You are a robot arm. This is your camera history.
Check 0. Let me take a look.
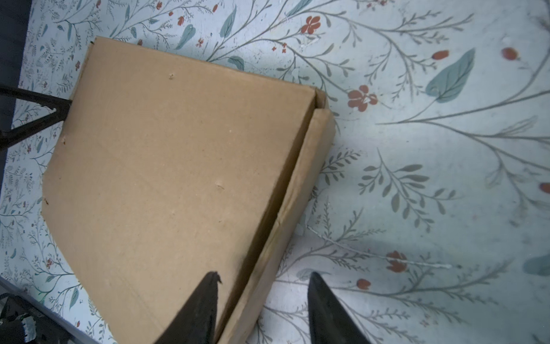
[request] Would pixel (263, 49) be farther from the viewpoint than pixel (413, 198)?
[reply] yep
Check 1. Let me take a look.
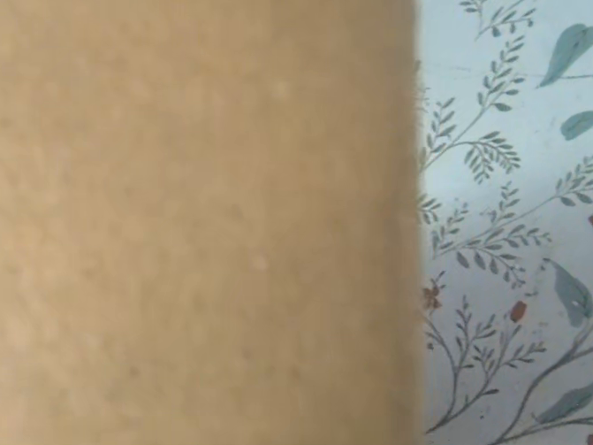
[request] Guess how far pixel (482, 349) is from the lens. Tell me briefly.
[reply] Somewhere near 339 mm.
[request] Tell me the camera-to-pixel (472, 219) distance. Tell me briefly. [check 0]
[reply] I'd estimate 120 mm.
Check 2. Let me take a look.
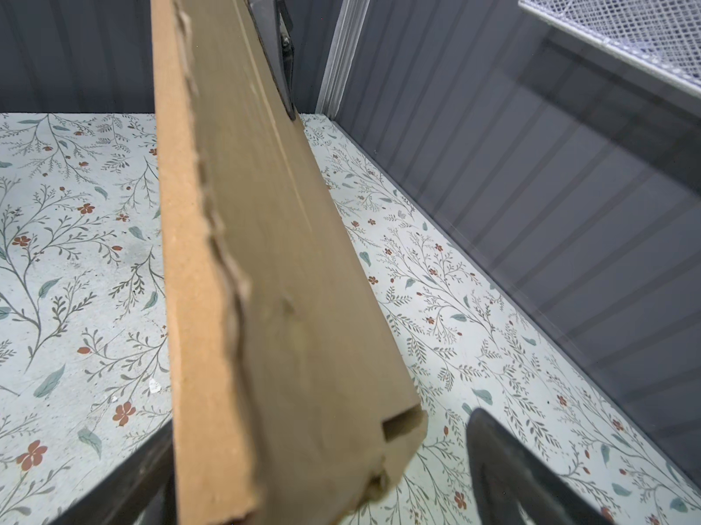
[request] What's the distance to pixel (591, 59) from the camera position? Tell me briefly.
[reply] 442 mm.
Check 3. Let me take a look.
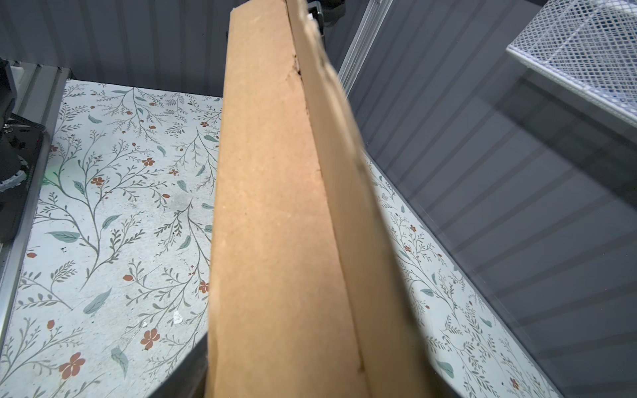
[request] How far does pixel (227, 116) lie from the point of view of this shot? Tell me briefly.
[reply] I'd estimate 112 mm.
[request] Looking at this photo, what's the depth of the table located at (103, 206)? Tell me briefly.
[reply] It's roughly 328 mm from the lens.
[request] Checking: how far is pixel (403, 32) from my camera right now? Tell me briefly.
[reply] Looks like 626 mm.
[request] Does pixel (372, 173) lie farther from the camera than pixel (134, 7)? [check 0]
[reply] nope
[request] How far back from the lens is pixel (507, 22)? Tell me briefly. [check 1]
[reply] Pixel (507, 22) sits about 387 mm away.
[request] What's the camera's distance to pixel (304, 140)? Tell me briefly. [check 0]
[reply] I'd estimate 105 mm.
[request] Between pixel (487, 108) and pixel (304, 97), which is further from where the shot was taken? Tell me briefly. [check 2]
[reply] Looks like pixel (304, 97).
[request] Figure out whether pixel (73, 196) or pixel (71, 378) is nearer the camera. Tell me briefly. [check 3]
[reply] Pixel (71, 378) is nearer the lens.
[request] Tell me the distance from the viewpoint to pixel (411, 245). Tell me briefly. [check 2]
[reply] Roughly 585 mm from the viewpoint.
